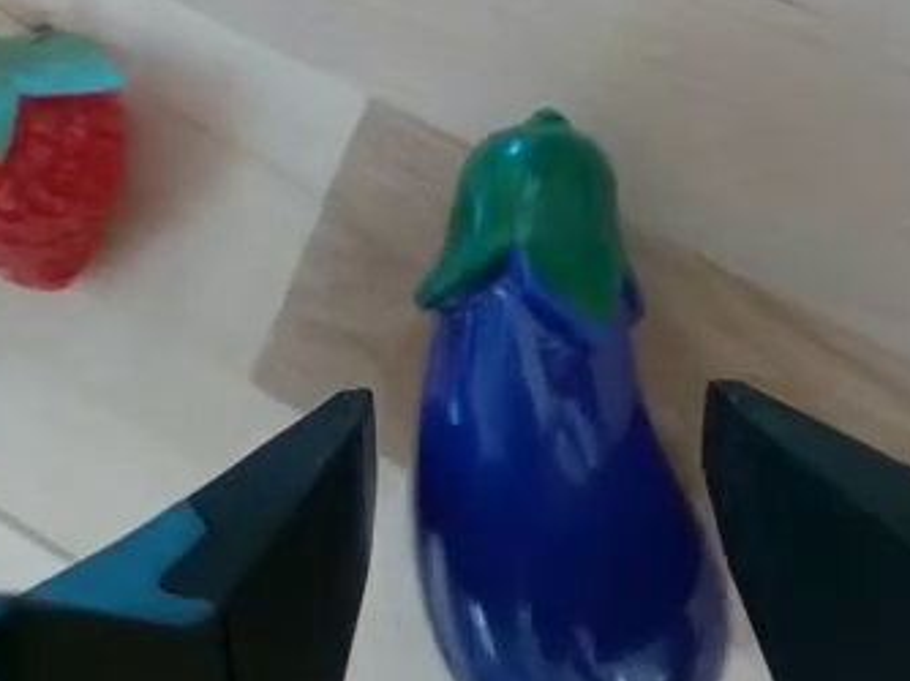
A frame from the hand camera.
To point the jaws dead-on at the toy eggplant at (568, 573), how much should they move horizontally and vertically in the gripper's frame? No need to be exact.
You'd go 0 centimeters right and 1 centimeter down.

